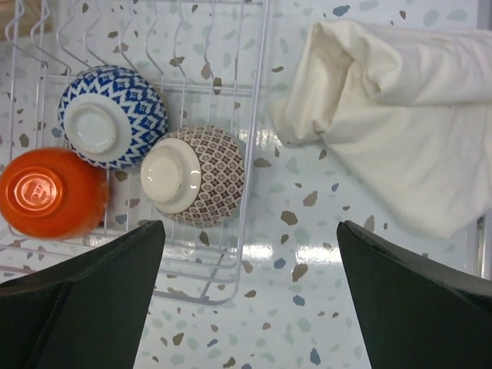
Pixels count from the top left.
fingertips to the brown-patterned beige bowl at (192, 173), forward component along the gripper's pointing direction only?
11.0 cm
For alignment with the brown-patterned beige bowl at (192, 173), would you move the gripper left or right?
left
